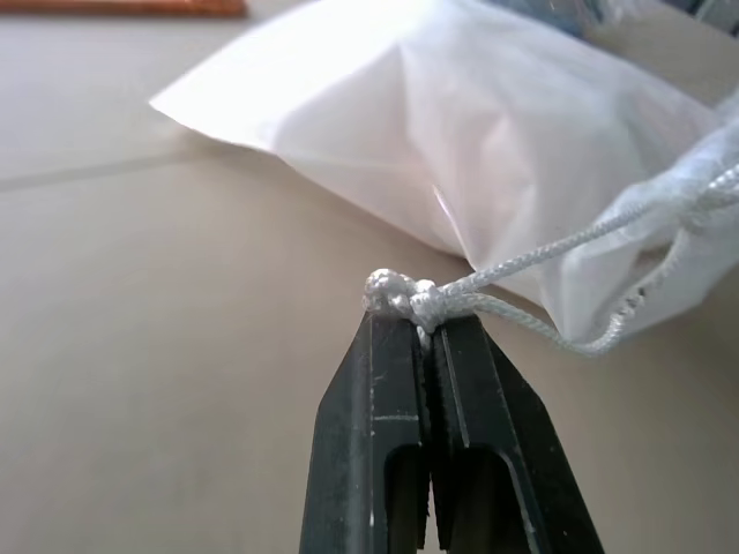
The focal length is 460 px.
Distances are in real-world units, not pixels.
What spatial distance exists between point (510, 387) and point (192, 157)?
0.184 meters

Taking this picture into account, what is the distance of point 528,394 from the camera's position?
0.066m

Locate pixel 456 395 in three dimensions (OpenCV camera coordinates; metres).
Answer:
(0.012, 0.016, 0.063)

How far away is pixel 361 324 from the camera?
0.080m

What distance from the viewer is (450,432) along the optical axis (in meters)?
0.059

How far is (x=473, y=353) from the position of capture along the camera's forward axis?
0.070m

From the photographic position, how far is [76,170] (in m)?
0.188

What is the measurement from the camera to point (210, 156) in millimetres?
206

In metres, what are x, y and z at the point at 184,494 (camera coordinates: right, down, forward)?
(-0.049, 0.057, 0.119)

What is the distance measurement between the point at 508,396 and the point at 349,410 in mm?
23

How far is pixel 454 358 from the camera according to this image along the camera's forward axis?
69mm

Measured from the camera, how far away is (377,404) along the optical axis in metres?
0.063
